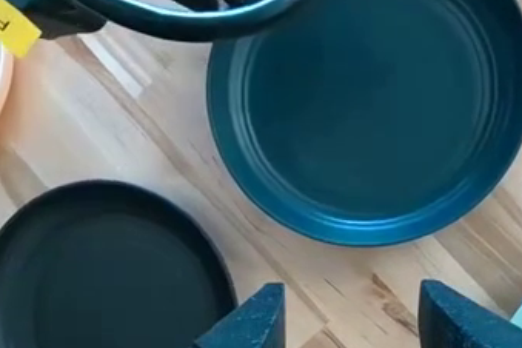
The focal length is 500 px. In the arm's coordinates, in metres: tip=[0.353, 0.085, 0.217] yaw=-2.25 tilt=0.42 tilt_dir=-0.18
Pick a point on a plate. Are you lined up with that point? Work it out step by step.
Plate: at (376, 87)
Spot straight below the gripper: (397, 248)
Offset right in the image ~ -0.013 m
Offset up in the image ~ 0.105 m
Image right, in the arm's axes = (cos(yaw), sin(yaw)) = (cos(-2.25), sin(-2.25)) = (-0.628, -0.778)
Image up, in the arm's axes = (-sin(yaw), cos(yaw)) = (0.778, -0.628)
Move = offset right * image right + offset up * image up = -0.013 * (-0.628, -0.778) + 0.105 * (0.778, -0.628) = (0.090, -0.056) m
Target = tip + move = (0.353, 0.085) + (0.090, -0.056) = (0.443, 0.029) m
Distance to move = sqrt(0.090**2 + (-0.056)**2) = 0.106 m
Lined up (within 0.02 m)? 0.106 >= 0.02, so no
